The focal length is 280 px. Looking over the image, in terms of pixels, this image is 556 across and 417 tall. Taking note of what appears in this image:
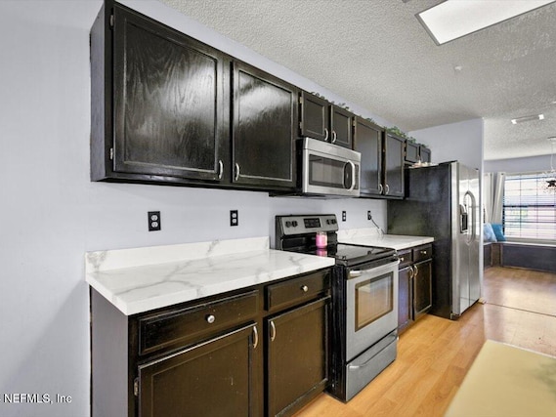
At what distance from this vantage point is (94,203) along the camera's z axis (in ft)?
4.75

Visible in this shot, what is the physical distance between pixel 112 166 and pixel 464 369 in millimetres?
2736

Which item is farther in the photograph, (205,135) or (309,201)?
(309,201)

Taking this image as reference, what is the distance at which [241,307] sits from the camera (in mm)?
1308

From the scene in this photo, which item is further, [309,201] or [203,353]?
[309,201]

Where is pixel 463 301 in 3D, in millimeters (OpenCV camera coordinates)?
(2140, 1072, 3257)

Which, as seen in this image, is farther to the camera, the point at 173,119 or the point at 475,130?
the point at 475,130

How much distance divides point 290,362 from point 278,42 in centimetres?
219

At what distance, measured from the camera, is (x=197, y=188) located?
1.83 m

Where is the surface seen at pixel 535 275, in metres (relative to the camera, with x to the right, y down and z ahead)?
(4.79, 1.25, 5.25)

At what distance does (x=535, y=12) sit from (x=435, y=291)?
2.66m

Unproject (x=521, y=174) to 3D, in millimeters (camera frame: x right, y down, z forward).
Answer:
(5623, -789, 6538)

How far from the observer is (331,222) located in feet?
8.97

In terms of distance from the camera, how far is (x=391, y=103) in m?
3.31

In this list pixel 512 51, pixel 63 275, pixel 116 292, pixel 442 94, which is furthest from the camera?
pixel 442 94

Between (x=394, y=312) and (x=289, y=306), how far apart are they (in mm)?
1159

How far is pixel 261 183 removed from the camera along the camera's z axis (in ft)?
5.81

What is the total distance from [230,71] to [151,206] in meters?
0.91

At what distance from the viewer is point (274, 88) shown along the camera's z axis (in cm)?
188

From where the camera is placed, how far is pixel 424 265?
10.2 feet

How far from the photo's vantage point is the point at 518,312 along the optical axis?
3400mm

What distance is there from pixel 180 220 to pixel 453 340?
2.72m

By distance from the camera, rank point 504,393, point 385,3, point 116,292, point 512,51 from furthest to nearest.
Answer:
point 512,51 > point 385,3 > point 116,292 > point 504,393
